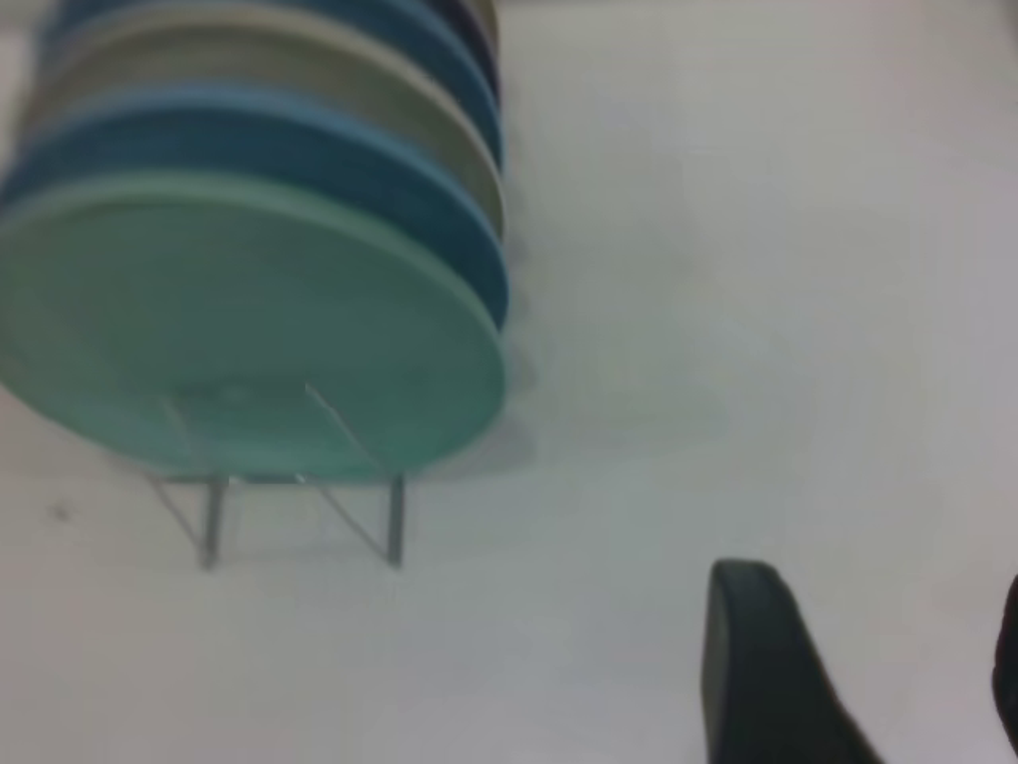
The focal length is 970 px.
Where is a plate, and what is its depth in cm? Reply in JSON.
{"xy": [263, 134], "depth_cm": 29.0}
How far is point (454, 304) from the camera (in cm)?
33.4
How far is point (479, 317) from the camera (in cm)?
34.3
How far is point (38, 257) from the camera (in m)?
0.31
